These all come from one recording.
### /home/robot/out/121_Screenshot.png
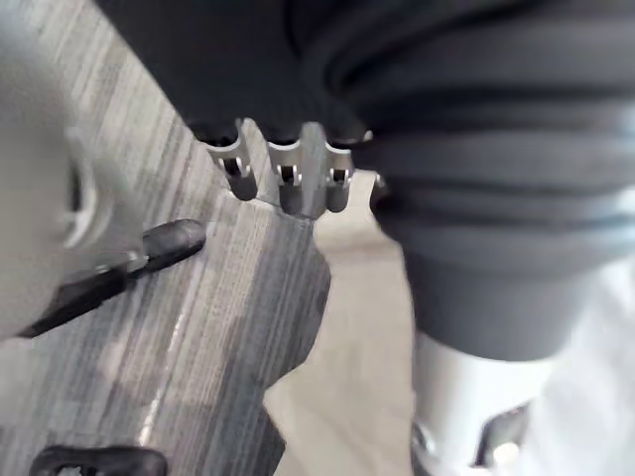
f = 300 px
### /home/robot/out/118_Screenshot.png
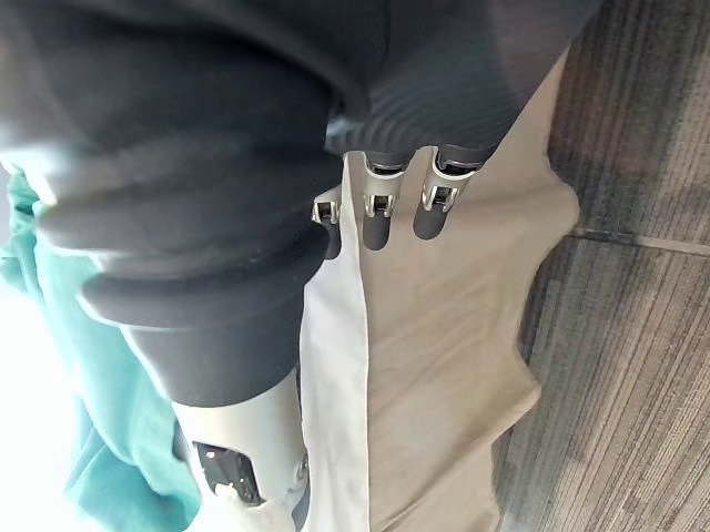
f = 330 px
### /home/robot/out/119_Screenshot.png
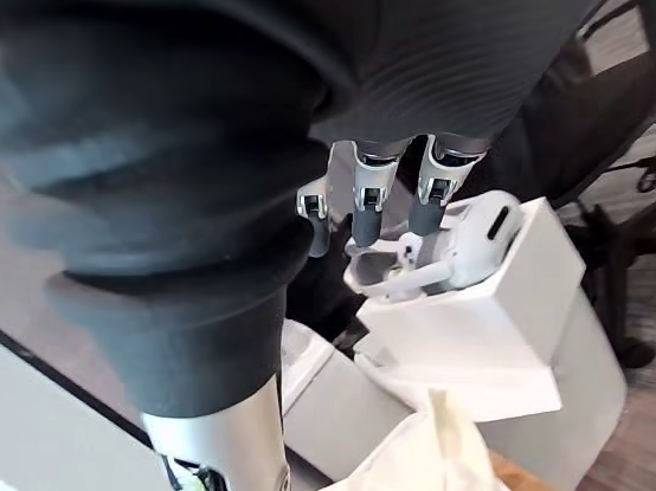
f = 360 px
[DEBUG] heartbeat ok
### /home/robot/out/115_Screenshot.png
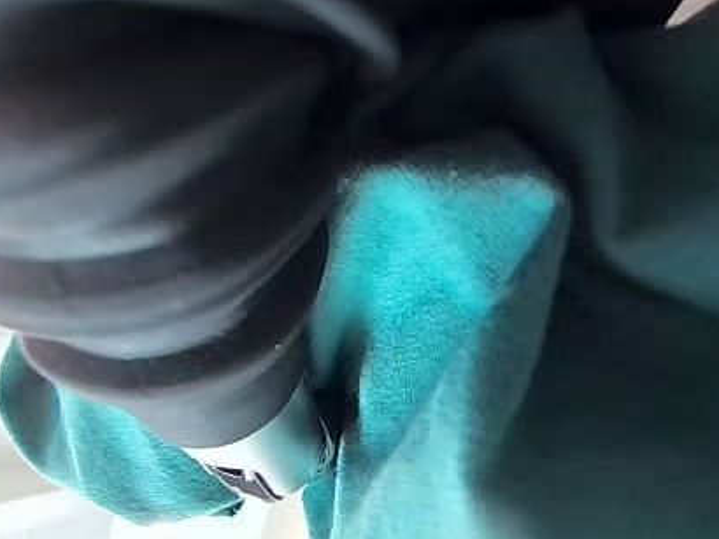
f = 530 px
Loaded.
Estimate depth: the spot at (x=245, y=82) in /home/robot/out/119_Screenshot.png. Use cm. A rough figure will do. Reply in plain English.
The photo places the spot at (x=245, y=82) in /home/robot/out/119_Screenshot.png at a depth of 5 cm.

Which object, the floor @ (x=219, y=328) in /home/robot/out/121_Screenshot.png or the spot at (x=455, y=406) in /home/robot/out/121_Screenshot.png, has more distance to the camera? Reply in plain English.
Of the floor @ (x=219, y=328) in /home/robot/out/121_Screenshot.png and the spot at (x=455, y=406) in /home/robot/out/121_Screenshot.png, the camera is farther from the floor @ (x=219, y=328) in /home/robot/out/121_Screenshot.png.

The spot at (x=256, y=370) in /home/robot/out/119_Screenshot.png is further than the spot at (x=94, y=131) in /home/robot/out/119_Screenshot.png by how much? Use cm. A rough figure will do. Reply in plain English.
Compared with the spot at (x=94, y=131) in /home/robot/out/119_Screenshot.png, the spot at (x=256, y=370) in /home/robot/out/119_Screenshot.png is farther from the lens by 3 cm.

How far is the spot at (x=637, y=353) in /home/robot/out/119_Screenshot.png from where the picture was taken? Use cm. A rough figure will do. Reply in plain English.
The z-distance from the camera to the spot at (x=637, y=353) in /home/robot/out/119_Screenshot.png is 76 cm.

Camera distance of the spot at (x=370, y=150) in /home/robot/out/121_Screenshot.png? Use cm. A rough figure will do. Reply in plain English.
Measured from the camera, the spot at (x=370, y=150) in /home/robot/out/121_Screenshot.png is 6 cm away.

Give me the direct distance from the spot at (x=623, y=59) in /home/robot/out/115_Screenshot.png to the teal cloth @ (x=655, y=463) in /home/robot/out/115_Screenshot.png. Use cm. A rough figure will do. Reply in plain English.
The distance separating the spot at (x=623, y=59) in /home/robot/out/115_Screenshot.png and the teal cloth @ (x=655, y=463) in /home/robot/out/115_Screenshot.png is roughly 7 cm.

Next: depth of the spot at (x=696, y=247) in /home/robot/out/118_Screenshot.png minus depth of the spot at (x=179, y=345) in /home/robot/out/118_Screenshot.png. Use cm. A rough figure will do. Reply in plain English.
The depth of the spot at (x=696, y=247) in /home/robot/out/118_Screenshot.png minus the depth of the spot at (x=179, y=345) in /home/robot/out/118_Screenshot.png comes out to 32 cm.

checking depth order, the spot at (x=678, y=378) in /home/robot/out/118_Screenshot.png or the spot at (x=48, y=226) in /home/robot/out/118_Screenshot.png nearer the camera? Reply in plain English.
Comparing the spot at (x=678, y=378) in /home/robot/out/118_Screenshot.png with the spot at (x=48, y=226) in /home/robot/out/118_Screenshot.png, the nearer to the camera is the spot at (x=48, y=226) in /home/robot/out/118_Screenshot.png.

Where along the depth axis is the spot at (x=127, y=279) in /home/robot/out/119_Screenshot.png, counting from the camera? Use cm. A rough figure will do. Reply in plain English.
The spot at (x=127, y=279) in /home/robot/out/119_Screenshot.png lies at roughly 6 cm from the camera.

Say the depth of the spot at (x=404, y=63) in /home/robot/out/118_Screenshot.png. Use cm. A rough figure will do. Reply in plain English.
The spot at (x=404, y=63) in /home/robot/out/118_Screenshot.png has a depth from the camera of 6 cm.

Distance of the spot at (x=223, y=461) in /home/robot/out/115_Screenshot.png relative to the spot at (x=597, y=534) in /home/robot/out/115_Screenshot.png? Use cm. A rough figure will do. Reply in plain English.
The spot at (x=223, y=461) in /home/robot/out/115_Screenshot.png lies at a distance from the spot at (x=597, y=534) in /home/robot/out/115_Screenshot.png of about 6 cm.

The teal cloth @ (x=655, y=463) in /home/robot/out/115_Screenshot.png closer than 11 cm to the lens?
Yes

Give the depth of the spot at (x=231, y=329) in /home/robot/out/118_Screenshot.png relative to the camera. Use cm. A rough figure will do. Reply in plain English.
From the lens, the spot at (x=231, y=329) in /home/robot/out/118_Screenshot.png is about 7 cm away.

